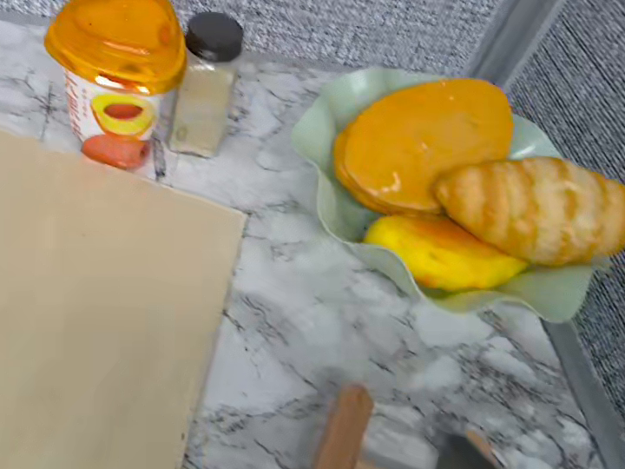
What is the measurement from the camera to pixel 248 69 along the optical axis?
0.58 m

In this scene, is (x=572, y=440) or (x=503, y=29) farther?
(x=503, y=29)

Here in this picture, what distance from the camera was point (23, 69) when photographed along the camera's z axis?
0.49 m

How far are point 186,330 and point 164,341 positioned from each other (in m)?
0.02

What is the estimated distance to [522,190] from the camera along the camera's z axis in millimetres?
431

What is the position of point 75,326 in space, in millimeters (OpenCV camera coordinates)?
(-152, 55, 361)

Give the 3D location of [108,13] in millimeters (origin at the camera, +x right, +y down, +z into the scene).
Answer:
(-142, -143, 374)

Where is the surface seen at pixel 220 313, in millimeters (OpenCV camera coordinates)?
(-65, 49, 402)

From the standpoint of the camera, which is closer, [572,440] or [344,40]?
[572,440]

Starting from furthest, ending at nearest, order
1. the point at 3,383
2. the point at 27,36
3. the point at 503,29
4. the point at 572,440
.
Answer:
the point at 503,29 → the point at 27,36 → the point at 572,440 → the point at 3,383

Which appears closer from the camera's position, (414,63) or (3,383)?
(3,383)

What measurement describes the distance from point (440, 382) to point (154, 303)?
0.652 ft

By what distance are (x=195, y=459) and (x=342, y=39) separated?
39.6 cm

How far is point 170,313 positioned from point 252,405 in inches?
2.98

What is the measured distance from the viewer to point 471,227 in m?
0.44

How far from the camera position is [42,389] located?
33.4 cm

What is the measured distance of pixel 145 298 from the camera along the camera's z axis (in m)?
0.39

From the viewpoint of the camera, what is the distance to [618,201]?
0.44m

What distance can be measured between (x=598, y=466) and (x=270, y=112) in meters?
0.35

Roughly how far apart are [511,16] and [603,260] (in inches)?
9.50

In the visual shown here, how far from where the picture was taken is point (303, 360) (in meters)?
0.41

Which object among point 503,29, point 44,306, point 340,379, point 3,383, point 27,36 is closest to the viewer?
point 3,383

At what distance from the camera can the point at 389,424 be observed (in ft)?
1.31
